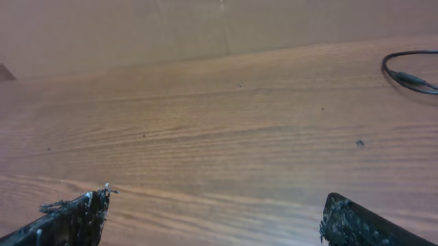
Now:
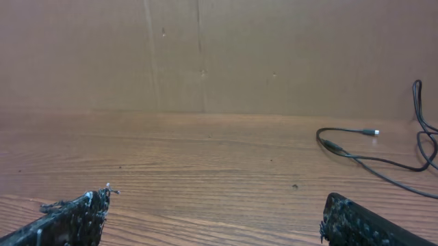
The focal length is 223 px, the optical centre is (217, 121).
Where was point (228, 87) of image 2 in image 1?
[257, 16]
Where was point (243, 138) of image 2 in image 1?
[283, 82]
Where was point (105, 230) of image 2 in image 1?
[136, 215]
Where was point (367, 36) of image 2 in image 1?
out of view
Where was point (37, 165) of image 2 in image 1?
[63, 141]
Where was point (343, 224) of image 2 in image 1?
on the gripper
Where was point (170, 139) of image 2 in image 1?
[194, 94]
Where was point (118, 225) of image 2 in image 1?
[150, 208]
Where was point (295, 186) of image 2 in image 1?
[361, 143]
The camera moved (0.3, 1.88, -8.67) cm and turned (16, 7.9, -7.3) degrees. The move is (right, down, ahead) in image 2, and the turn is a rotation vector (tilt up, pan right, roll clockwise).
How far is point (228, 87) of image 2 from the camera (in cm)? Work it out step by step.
Match in image 1: (257, 16)
Lens distortion: small
Without the rotation = (257, 16) rotated by (-16, -7.9, 7.3) degrees = (232, 89)
Shift in x = 232 - 228 = 4 px, too small to triangulate
Depth by eye ≈ 61.5 cm
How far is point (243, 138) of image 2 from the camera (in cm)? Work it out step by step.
Match in image 1: (283, 82)
Lens distortion: small
Without the rotation = (283, 82) rotated by (-16, -7.9, 7.3) degrees = (251, 151)
Shift in y = 151 - 138 = 13 px
Pixels from centre = 151 - 121 = 30 px
Depth = (focal length · move down - pixels from centre · move ahead) / shift = (223 · 1.88 - 30 · (-8.67)) / 13 = (419.24 - (-260.1)) / 13 = 679.34 / 13 = 52.3 cm
